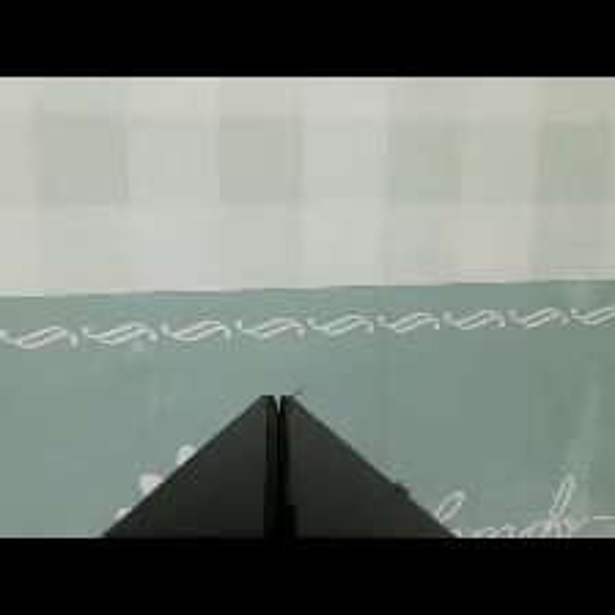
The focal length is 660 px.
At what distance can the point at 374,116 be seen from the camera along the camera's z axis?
0.302m

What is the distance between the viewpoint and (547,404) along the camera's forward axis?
0.343 meters

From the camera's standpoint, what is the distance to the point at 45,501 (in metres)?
0.303

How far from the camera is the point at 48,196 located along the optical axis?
0.925 ft

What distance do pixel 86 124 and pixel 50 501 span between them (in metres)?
0.170

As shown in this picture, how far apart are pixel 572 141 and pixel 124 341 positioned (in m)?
0.234

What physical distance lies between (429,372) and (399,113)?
12.5 centimetres

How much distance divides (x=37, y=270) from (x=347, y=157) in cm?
14.7

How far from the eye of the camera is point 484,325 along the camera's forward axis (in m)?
0.329

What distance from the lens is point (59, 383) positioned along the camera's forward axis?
29.6cm

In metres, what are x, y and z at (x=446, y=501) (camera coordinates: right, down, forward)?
(0.083, 0.095, 0.341)

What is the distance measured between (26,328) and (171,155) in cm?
9.9

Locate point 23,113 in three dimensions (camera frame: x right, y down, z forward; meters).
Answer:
(-0.110, -0.085, 0.275)

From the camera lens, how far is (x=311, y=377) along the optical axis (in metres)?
0.317

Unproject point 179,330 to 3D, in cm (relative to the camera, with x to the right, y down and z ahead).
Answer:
(-4.9, 0.6, 30.2)

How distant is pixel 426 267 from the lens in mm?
319

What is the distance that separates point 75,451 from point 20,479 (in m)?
0.027

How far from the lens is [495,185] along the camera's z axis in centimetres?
31.8
